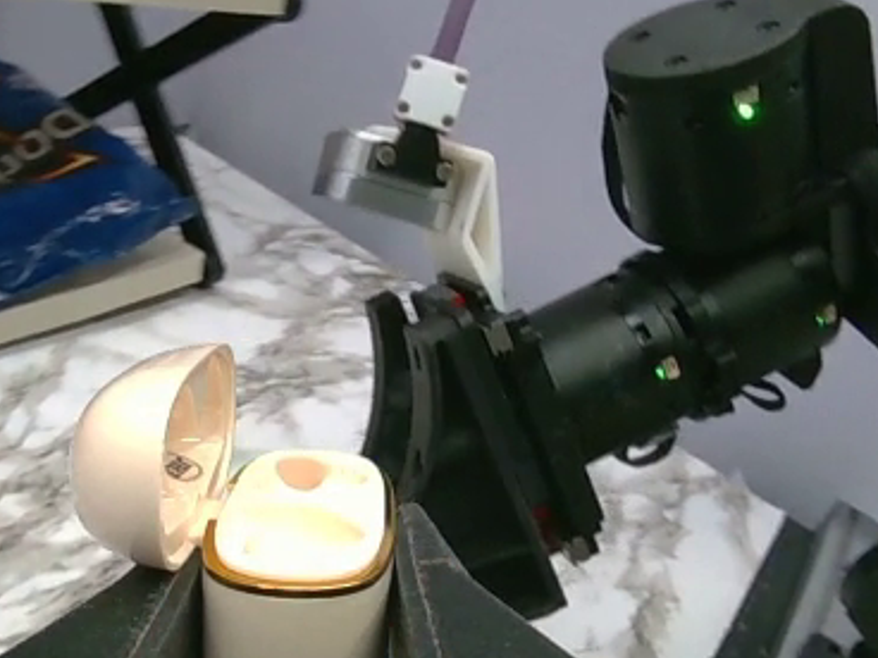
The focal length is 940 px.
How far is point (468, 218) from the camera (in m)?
0.28
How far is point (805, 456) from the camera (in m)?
0.77
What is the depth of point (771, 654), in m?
0.58
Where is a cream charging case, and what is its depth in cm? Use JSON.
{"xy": [297, 535], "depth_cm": 11.1}
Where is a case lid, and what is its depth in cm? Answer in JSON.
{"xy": [153, 444], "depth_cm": 10.3}
